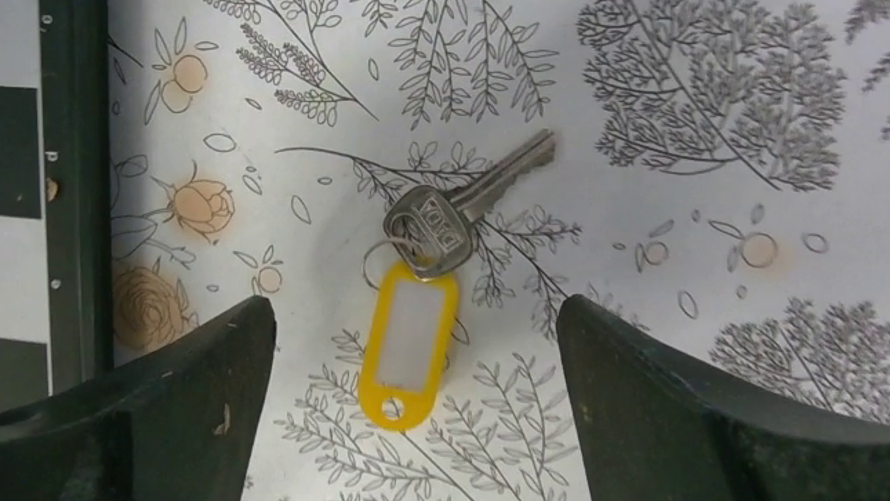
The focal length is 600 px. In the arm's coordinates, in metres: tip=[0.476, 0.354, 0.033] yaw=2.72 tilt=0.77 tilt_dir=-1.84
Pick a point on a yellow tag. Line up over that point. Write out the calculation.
Yellow tag: at (414, 315)
Going straight down, the gripper lands at: (426, 290)
Error right in the picture ≈ -0.003 m
Error up in the picture ≈ -0.007 m
Picture right, in the arm's axes = (cos(yaw), sin(yaw)) = (cos(2.72), sin(2.72)) = (-0.912, 0.409)
Picture up, in the arm's axes = (-sin(yaw), cos(yaw)) = (-0.409, -0.912)
Move = error right × picture right + error up × picture up = -0.003 × (-0.912, 0.409) + (-0.007) × (-0.409, -0.912) = (0.006, 0.005) m
Target = tip + move = (0.476, 0.354) + (0.006, 0.005) = (0.482, 0.359) m
Distance to move = √(0.006² + 0.005²) = 0.008 m
Lined up already (within 0.02 m)? 0.008 < 0.02, so yes
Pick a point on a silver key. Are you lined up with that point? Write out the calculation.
Silver key: at (431, 218)
Going straight down, the gripper lands at: (426, 290)
Error right in the picture ≈ 0.001 m
Error up in the picture ≈ 0.020 m
Picture right, in the arm's axes = (cos(yaw), sin(yaw)) = (cos(2.72), sin(2.72)) = (-0.912, 0.409)
Picture up, in the arm's axes = (-sin(yaw), cos(yaw)) = (-0.409, -0.912)
Move = error right × picture right + error up × picture up = 0.001 × (-0.912, 0.409) + 0.020 × (-0.409, -0.912) = (-0.009, -0.018) m
Target = tip + move = (0.476, 0.354) + (-0.009, -0.018) = (0.467, 0.336) m
Distance to move = √((-0.009)² + (-0.018)²) = 0.02012 m
Lined up (within 0.02 m)? 0.02012 ≥ 0.02, so no
